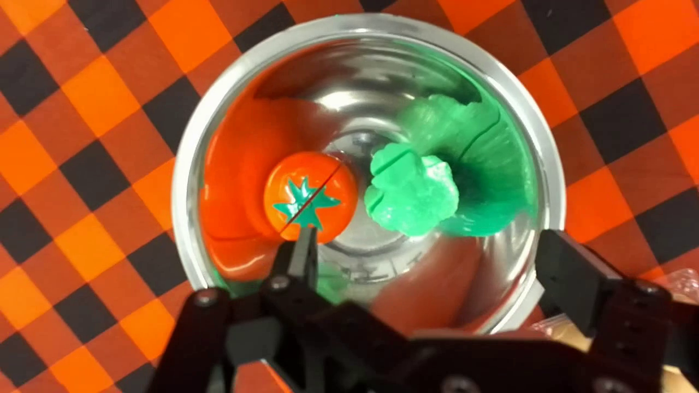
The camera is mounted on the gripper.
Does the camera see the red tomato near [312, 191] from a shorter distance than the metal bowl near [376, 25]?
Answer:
No
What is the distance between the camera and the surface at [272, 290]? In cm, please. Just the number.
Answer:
11.2
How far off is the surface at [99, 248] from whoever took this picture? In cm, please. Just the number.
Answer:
31.4
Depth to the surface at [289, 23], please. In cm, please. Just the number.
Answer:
26.1
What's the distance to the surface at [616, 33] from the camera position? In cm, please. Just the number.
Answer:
24.6
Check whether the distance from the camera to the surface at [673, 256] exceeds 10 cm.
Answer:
Yes
